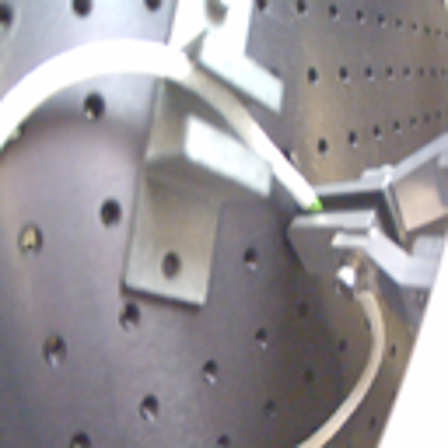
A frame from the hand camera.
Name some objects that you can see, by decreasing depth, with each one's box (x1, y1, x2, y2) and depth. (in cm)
metal bracket: [168, 0, 284, 112], 12.2 cm
metal bracket: [126, 84, 273, 304], 9.0 cm

